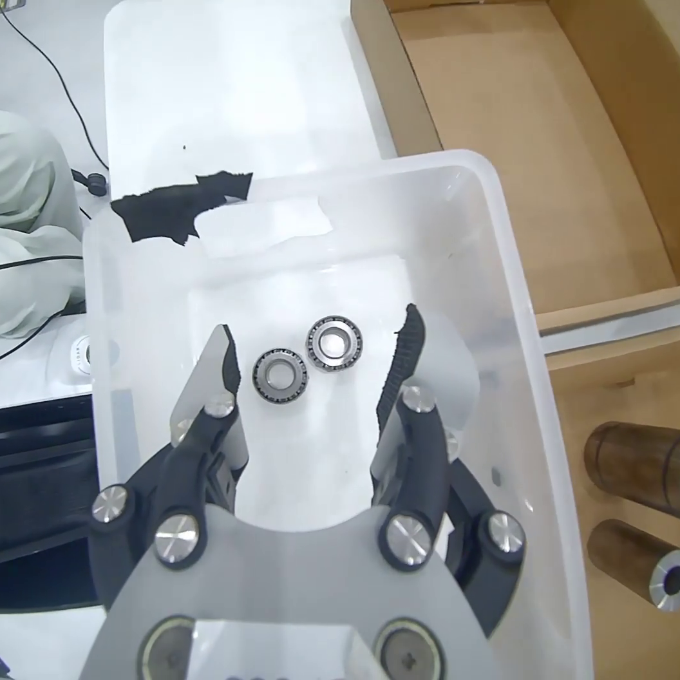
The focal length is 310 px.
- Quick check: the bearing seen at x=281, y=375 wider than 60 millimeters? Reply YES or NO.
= NO
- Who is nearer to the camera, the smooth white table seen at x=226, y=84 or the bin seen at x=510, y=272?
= bin
